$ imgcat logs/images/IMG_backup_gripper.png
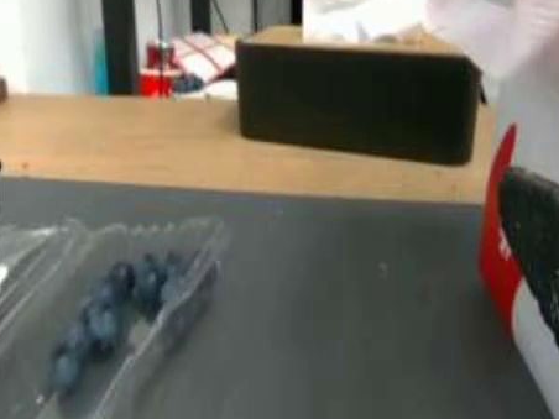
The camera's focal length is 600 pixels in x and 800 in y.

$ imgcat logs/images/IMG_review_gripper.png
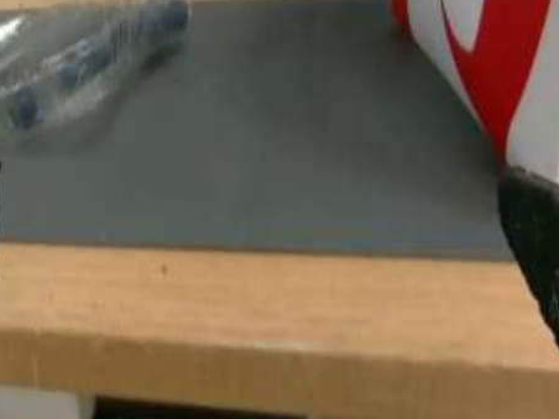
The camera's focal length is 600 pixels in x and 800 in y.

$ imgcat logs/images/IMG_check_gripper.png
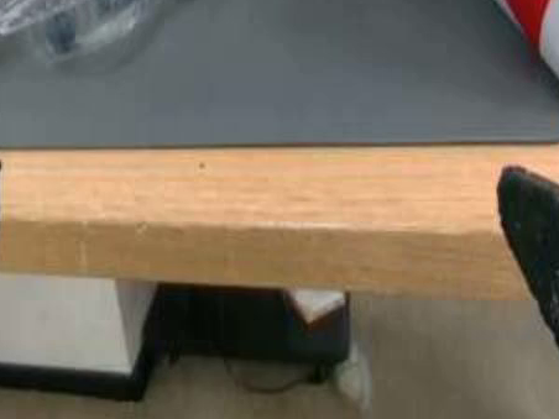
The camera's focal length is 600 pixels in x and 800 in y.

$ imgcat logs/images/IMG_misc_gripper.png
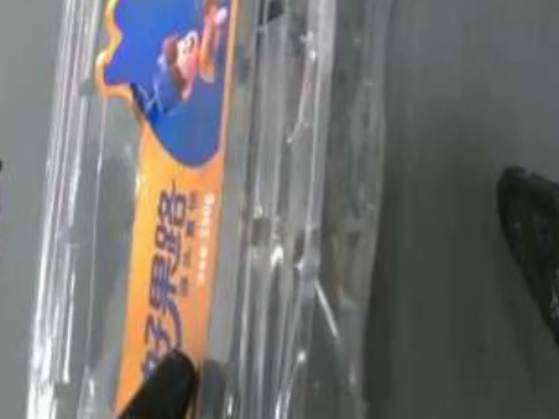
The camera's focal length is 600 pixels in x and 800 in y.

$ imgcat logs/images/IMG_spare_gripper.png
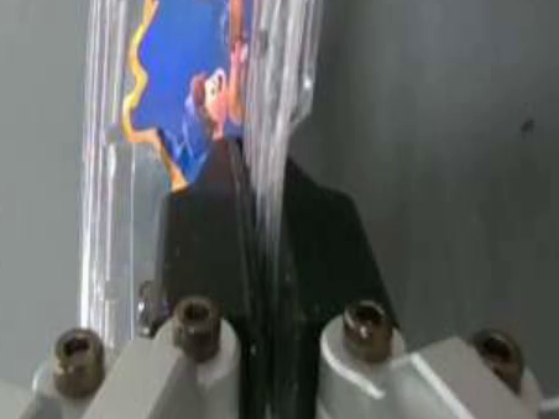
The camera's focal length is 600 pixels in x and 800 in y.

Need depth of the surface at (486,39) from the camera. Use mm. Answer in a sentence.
Judging by eye, the surface at (486,39) is 146 mm from the camera.
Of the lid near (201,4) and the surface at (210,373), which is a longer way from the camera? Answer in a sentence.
Of the lid near (201,4) and the surface at (210,373), the camera is farther from the lid near (201,4).
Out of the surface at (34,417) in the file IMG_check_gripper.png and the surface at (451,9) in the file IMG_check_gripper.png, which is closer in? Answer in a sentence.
Of the surface at (34,417) in the file IMG_check_gripper.png and the surface at (451,9) in the file IMG_check_gripper.png, the shallower in depth is the surface at (451,9) in the file IMG_check_gripper.png.
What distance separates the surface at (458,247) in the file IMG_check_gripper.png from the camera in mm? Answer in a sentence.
The surface at (458,247) in the file IMG_check_gripper.png appears at a camera distance of 212 mm.
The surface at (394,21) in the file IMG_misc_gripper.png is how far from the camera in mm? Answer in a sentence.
Along the camera's viewing axis, the surface at (394,21) in the file IMG_misc_gripper.png is 158 mm out.
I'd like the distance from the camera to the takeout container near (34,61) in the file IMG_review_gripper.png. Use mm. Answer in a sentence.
The z-distance from the camera to the takeout container near (34,61) in the file IMG_review_gripper.png is 395 mm.
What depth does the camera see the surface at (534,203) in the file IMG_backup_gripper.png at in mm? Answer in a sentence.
The camera is separated from the surface at (534,203) in the file IMG_backup_gripper.png by 115 mm.
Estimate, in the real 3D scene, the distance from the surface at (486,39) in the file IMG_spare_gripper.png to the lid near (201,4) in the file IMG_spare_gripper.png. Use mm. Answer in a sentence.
In the real scene, the surface at (486,39) in the file IMG_spare_gripper.png and the lid near (201,4) in the file IMG_spare_gripper.png are separated by 67 mm, point to point.
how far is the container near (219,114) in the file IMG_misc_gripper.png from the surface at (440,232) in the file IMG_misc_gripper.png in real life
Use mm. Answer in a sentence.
The vector from the surface at (440,232) in the file IMG_misc_gripper.png to the container near (219,114) in the file IMG_misc_gripper.png has a length of 55 mm.
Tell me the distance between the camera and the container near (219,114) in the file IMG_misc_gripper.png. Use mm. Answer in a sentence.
Judging by eye, the container near (219,114) in the file IMG_misc_gripper.png is 139 mm from the camera.
